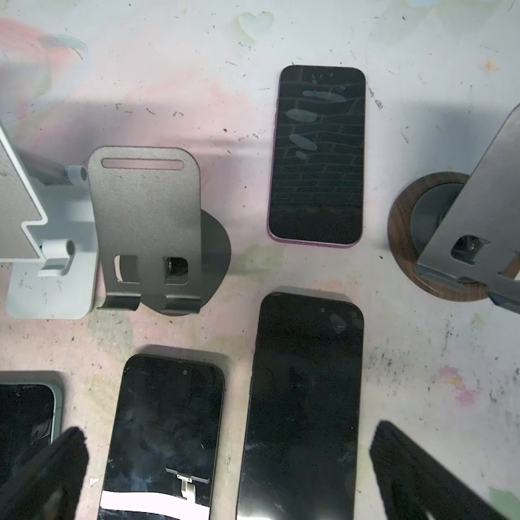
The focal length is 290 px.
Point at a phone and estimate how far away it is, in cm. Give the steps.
Location: (302, 419)
Edge pixels: (249, 405), (358, 412)
Span in the image = sqrt((358 - 249)^2 + (412 - 405)^2) = 109 px
Real span ≈ 7.0 cm
Distance = focal length * real span / span in the image = 290 * 7.0 / 109 = 18.6 cm
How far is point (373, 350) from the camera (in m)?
0.21
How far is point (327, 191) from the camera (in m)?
0.23
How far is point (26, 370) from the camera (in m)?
0.22
